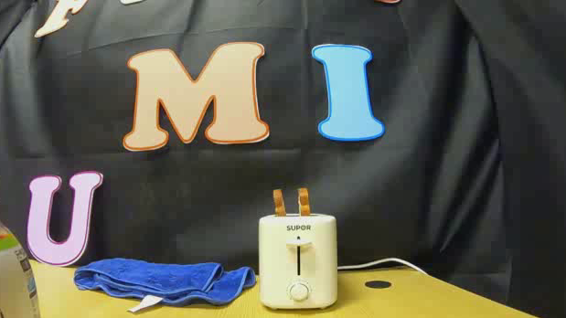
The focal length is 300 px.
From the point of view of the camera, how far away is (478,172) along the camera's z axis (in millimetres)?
878

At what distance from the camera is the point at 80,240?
72.1 centimetres

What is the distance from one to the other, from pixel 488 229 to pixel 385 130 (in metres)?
0.534

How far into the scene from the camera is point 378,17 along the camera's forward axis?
1.040 m

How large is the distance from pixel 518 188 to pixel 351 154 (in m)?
0.627

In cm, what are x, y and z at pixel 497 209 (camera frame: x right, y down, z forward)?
(76.3, 16.6, 82.3)

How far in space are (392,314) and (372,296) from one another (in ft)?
0.324

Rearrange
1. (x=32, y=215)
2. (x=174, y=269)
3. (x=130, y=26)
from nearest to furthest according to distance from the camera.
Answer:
(x=174, y=269) → (x=32, y=215) → (x=130, y=26)

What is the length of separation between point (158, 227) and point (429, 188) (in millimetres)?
874

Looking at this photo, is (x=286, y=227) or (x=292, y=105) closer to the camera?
(x=286, y=227)

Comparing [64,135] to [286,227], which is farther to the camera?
[64,135]

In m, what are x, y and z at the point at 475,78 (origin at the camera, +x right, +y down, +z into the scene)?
(0.770, -0.406, 0.964)

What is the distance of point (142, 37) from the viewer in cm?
88.8

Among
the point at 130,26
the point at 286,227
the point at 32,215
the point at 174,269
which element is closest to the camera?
the point at 286,227

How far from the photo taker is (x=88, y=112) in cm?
83.5

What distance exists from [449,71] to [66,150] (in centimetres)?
141.8

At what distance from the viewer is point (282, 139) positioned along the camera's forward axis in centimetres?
89.0

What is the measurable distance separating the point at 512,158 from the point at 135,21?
4.866 ft

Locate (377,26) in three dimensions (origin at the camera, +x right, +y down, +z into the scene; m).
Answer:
(0.372, -0.618, 1.027)

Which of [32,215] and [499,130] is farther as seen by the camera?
[499,130]

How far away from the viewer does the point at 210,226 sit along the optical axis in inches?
32.49

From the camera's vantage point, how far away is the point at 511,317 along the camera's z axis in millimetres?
287

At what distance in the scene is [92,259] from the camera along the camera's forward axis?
28.91 inches
